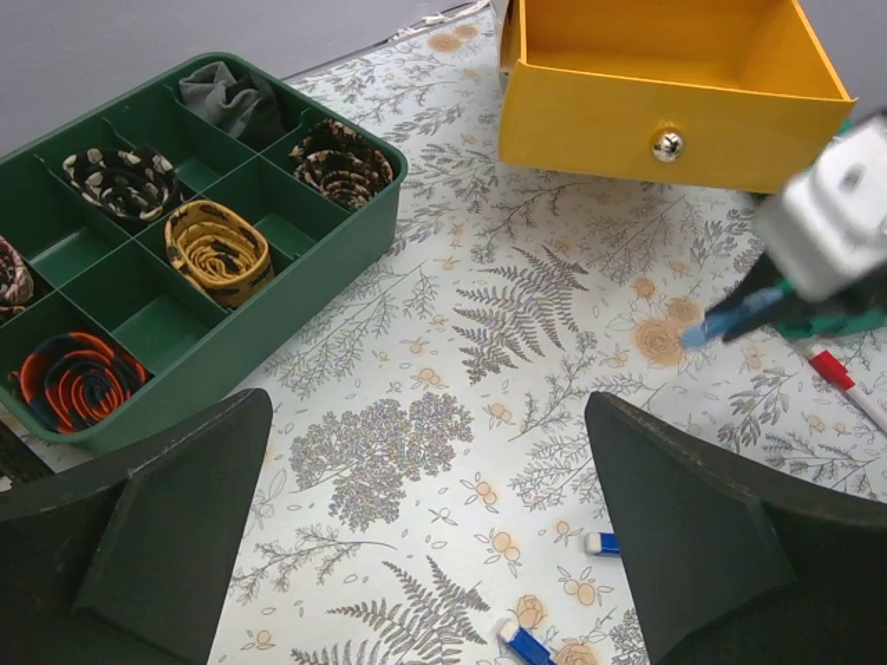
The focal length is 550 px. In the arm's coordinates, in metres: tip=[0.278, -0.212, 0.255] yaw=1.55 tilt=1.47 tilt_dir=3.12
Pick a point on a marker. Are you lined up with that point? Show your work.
Marker: at (599, 543)
Going straight down, the gripper lands at: (401, 573)
Error right in the image ~ 0.127 m
Error up in the image ~ 0.018 m
Image right, in the arm's axes = (cos(yaw), sin(yaw)) = (cos(1.55), sin(1.55)) = (0.021, 1.000)
Image up, in the arm's axes = (-sin(yaw), cos(yaw)) = (-1.000, 0.021)
Move = error right * image right + error up * image up = 0.127 * (0.021, 1.000) + 0.018 * (-1.000, 0.021) = (-0.015, 0.127) m
Target = tip + move = (0.278, -0.212) + (-0.015, 0.127) = (0.263, -0.085) m
Distance to move = sqrt((-0.015)**2 + 0.127**2) = 0.128 m
Lined up (within 0.02 m)? 0.128 >= 0.02, so no
